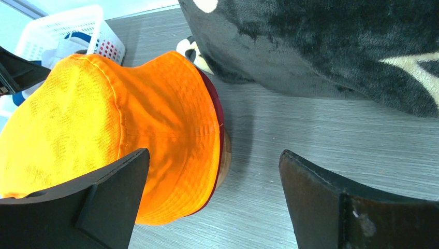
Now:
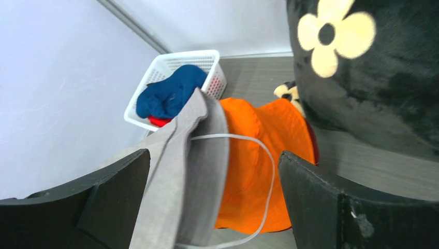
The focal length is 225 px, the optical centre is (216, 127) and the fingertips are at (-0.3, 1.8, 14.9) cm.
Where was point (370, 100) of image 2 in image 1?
[264, 34]
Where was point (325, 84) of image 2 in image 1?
[214, 22]
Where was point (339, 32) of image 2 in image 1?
out of view
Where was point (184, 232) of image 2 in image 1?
out of view
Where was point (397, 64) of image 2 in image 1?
out of view
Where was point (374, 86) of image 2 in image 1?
[263, 12]
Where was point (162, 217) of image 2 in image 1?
out of view
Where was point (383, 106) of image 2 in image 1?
[279, 38]
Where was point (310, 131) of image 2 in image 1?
[209, 87]
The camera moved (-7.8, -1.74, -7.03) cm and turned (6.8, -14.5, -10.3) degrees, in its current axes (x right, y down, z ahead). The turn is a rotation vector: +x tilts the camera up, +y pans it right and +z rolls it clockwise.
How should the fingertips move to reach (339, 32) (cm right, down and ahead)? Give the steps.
In image 1: out of view, so can't triangulate
Estimated depth ≈ 25.4 cm
Right of the camera ≈ 14.1 cm
Down from the camera ≈ -10.8 cm
Offset = (right, down, depth) - fingertips = (14.1, -10.8, 25.4) - (-0.3, 1.8, 14.9) = (14.4, -12.6, 10.5) cm
Between the fingers? no
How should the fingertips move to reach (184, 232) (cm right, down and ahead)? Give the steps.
In image 1: out of view, so can't triangulate
Estimated depth ≈ 19.0 cm
Right of the camera ≈ -2.8 cm
Down from the camera ≈ 9.0 cm
Offset = (right, down, depth) - fingertips = (-2.8, 9.0, 19.0) - (-0.3, 1.8, 14.9) = (-2.5, 7.2, 4.1) cm
Between the fingers? no
